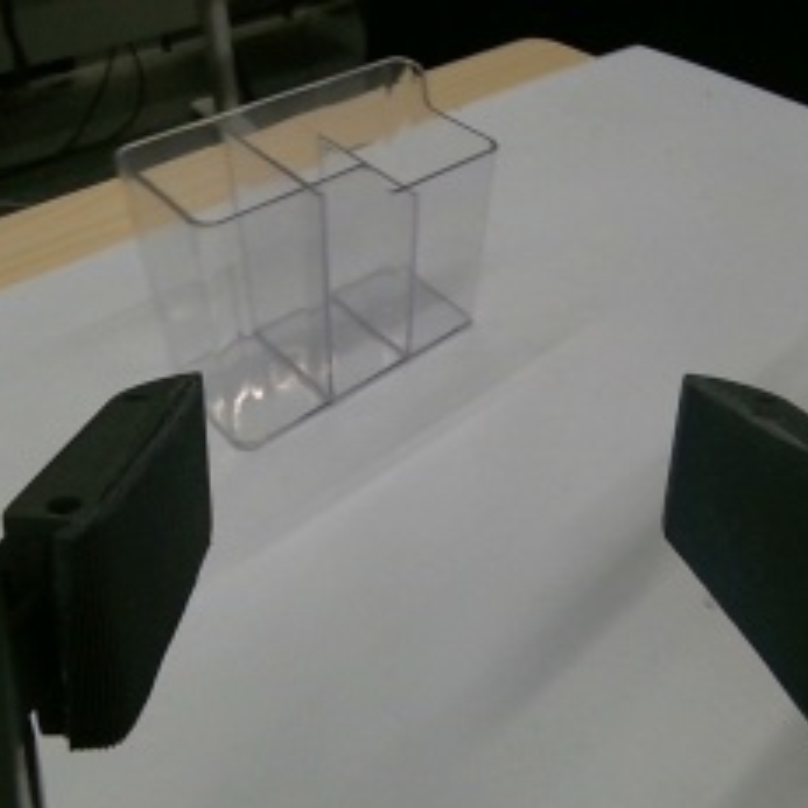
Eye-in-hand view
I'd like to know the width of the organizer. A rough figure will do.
5 inches.
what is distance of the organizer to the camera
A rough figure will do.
9 inches.
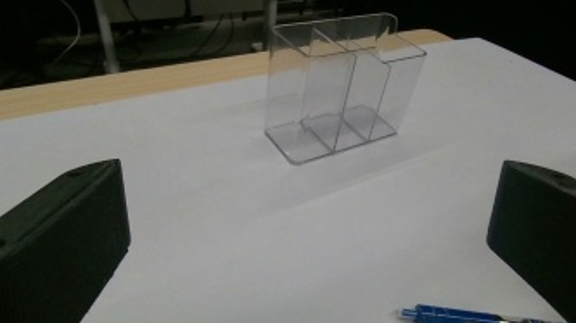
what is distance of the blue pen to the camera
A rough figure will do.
9 inches.
